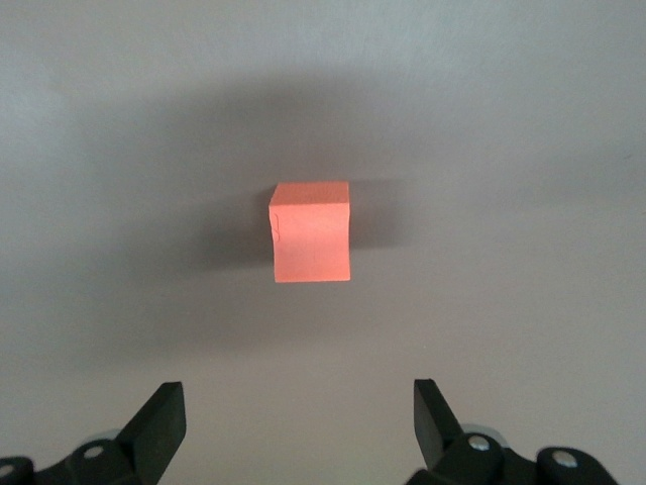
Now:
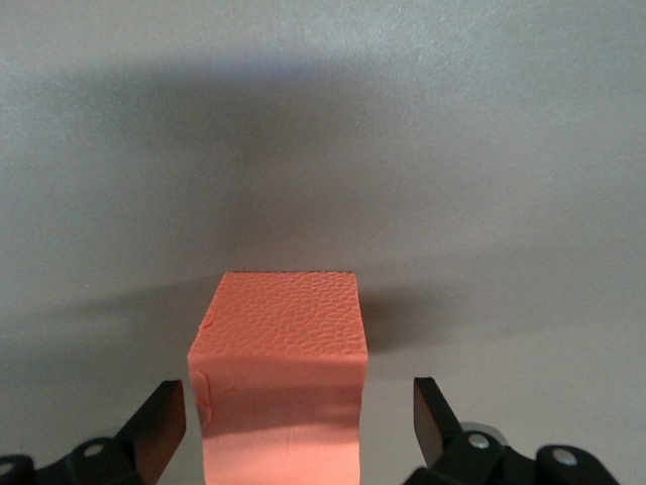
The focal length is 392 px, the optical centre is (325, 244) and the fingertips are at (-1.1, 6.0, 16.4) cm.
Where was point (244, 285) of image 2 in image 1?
[289, 187]
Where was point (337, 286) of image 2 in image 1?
[338, 183]
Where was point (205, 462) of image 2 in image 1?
[275, 266]
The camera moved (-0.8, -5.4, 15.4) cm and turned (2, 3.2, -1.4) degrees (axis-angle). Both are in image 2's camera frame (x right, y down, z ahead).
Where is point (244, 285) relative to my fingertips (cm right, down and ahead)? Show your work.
Same point in image 1: (289, 187)
Lens distortion: small
With the camera's turn undone = (289, 187) rotated by (-2, -3.2, 1.4) degrees = (268, 199)
Disparity in y = 199 - 285 = -86 px
Pixels from centre = 199 - 244 = -45 px
Depth = (focal length × move down - pixels from centre × move ahead) / disparity = (392 × (-5.4) - (-45) × 15.4) / (-86) = (-2116.8 - (-693)) / (-86) = -1423.8 / (-86) = 16.6 cm
Right of the camera = (x - centre x) × depth / focal length = (244 - 325) × 16.6 / 392 = -3.4 cm
Down from the camera = (y - centre y) × depth / focal length = (285 - 244) × 16.6 / 392 = 1.7 cm
Offset = (right, down, depth) - fingertips = (-3.4, 1.7, 16.6) - (-1.1, 6.0, 16.4) = (-2.3, -4.3, 0.2) cm
Between the fingers? no
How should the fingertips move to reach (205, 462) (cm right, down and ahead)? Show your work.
Same point in image 1: (275, 266)
Lens distortion: small
With the camera's turn undone = (275, 266) rotated by (-2, -3.2, 1.4) degrees = (252, 279)
Disparity in y = 279 - 462 = -183 px
Pixels from centre = 279 - 244 = 35 px
Depth = (focal length × move down - pixels from centre × move ahead) / disparity = (392 × (-5.4) - 35 × 15.4) / (-183) = (-2116.8 - 539) / (-183) = -2655.8 / (-183) = 14.5 cm
Right of the camera = (x - centre x) × depth / focal length = (205 - 325) × 14.5 / 392 = -4.4 cm
Down from the camera = (y - centre y) × depth / focal length = (462 - 244) × 14.5 / 392 = 8.1 cm
Offset = (right, down, depth) - fingertips = (-4.4, 8.1, 14.5) - (-1.1, 6.0, 16.4) = (-3.3, 2.1, -1.9) cm
Between the fingers? no
